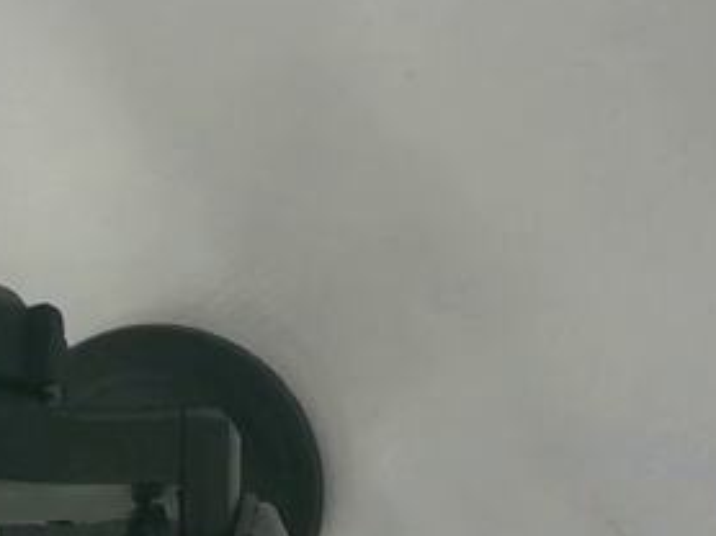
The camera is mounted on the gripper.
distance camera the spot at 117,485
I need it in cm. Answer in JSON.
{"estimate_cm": 13.1}
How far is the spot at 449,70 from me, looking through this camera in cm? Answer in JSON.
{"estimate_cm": 36.9}
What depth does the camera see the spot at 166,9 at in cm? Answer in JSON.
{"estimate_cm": 38.4}
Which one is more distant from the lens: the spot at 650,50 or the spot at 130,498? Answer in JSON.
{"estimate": "spot at 650,50"}
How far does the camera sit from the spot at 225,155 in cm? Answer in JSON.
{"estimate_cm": 36.6}
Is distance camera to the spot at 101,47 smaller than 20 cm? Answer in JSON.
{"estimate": false}
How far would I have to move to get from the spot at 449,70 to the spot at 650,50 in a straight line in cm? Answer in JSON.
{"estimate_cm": 6.6}
